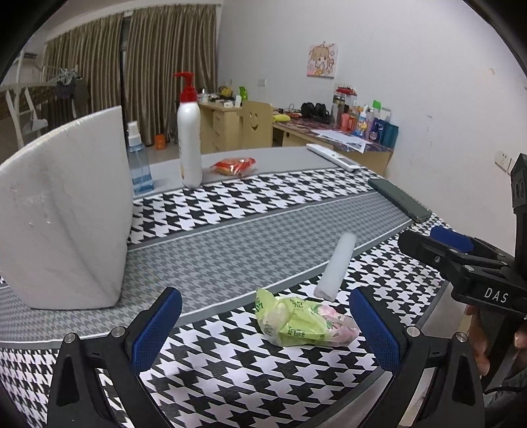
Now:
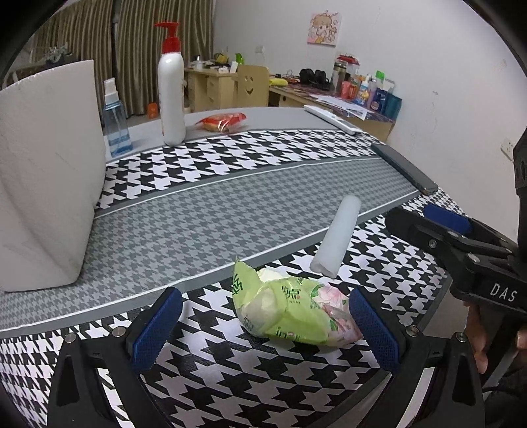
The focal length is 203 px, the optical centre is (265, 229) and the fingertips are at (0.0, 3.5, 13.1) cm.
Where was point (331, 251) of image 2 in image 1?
[330, 280]
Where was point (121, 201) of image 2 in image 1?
[151, 238]
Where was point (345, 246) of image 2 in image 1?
[342, 275]
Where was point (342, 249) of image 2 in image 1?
[340, 278]
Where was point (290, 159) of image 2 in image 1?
[295, 202]
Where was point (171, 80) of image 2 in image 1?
[190, 130]
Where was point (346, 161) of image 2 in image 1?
[345, 200]
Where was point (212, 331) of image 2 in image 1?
[239, 343]
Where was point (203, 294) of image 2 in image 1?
[231, 316]
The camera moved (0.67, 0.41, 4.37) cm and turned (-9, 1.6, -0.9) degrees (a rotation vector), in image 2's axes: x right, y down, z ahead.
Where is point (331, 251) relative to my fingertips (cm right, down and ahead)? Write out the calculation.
Match in image 1: (330, 280)
Lens distortion: small
Corrected for the turn = (330, 280) rotated by (9, -1.6, 0.9) degrees = (322, 248)
Shift in x = 322 - 331 = -9 px, too small to triangulate
Depth by eye: about 15.4 cm
Right of the camera: about 5.2 cm
Down from the camera: about 1.7 cm
Offset = (right, down, depth) - fingertips = (5.2, 1.7, 15.4) - (0.0, 3.5, 13.1) = (5.2, -1.8, 2.3) cm
Would the fingertips close on that exact spot? no
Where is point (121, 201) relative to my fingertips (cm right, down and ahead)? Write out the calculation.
Match in image 1: (151, 238)
Lens distortion: too large to triangulate
Depth by eye: about 17.8 cm
Right of the camera: about -15.6 cm
Down from the camera: about -3.0 cm
Offset = (right, down, depth) - fingertips = (-15.6, -3.0, 17.8) - (0.0, 3.5, 13.1) = (-15.6, -6.5, 4.7) cm
Would the fingertips close on that exact spot? no
